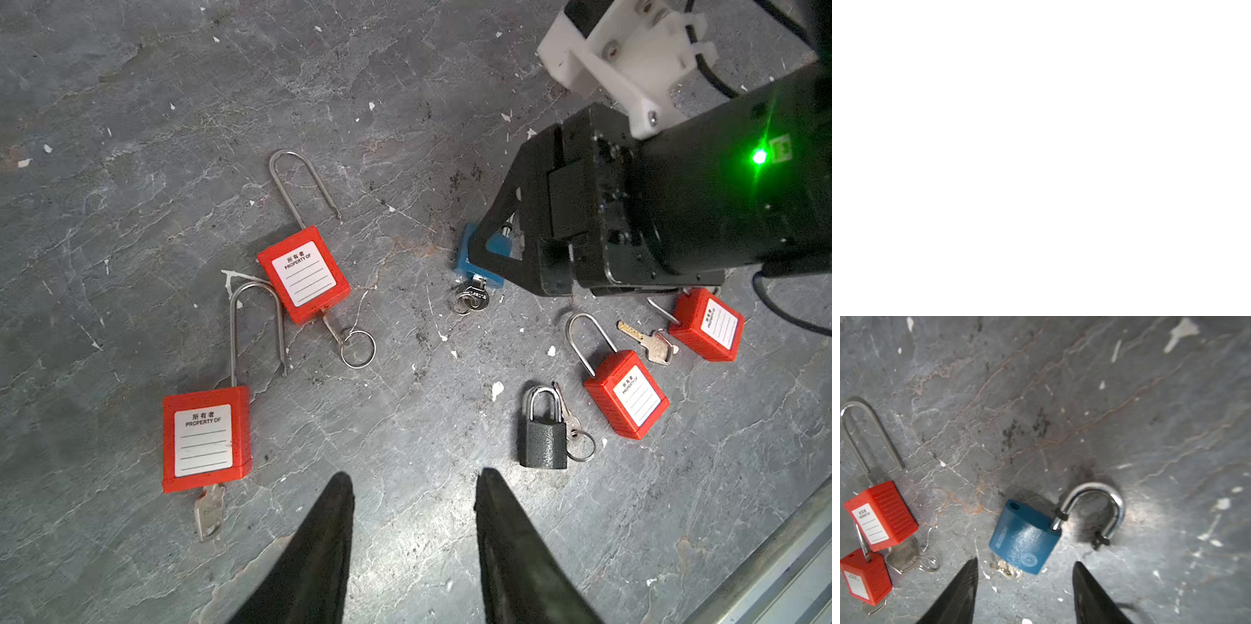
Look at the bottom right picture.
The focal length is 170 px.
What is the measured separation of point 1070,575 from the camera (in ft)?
0.399

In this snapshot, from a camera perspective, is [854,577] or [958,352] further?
[854,577]

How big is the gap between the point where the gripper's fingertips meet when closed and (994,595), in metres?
0.078

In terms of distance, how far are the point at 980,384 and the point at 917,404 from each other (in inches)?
1.92

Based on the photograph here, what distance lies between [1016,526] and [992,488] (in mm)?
29

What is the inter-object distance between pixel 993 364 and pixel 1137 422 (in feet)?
0.252

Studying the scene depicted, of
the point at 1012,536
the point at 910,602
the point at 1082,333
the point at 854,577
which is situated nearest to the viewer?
the point at 1082,333

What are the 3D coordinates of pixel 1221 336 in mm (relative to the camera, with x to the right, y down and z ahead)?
(65, -46, 73)

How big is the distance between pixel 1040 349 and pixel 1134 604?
0.150 meters

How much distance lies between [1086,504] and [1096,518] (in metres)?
0.010

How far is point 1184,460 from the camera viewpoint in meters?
0.088

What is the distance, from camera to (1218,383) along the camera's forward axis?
7.8 cm

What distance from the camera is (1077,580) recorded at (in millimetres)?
87

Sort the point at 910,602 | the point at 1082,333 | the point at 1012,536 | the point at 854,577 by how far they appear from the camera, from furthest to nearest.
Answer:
the point at 910,602 > the point at 854,577 > the point at 1012,536 > the point at 1082,333

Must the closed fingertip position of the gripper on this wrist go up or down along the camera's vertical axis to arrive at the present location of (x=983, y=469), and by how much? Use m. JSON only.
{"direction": "up", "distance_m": 0.051}

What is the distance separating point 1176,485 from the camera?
9.2cm

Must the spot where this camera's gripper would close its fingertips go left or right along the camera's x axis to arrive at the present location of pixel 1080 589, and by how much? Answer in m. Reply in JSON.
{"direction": "right", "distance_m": 0.028}

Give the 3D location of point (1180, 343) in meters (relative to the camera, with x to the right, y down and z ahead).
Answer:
(0.052, -0.047, 0.075)

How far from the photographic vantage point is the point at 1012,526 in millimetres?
101

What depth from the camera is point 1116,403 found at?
0.280 ft

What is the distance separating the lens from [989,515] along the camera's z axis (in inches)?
4.73

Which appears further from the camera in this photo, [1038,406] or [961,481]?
[961,481]

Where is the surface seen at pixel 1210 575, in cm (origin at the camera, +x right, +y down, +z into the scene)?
(8.6, 5.2, 10.2)

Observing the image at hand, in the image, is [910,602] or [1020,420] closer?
[1020,420]

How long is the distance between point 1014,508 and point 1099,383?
75 millimetres

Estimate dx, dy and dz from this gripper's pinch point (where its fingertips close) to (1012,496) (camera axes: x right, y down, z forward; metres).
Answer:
(-0.009, -0.034, 0.018)

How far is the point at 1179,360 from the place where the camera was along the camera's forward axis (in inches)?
3.04
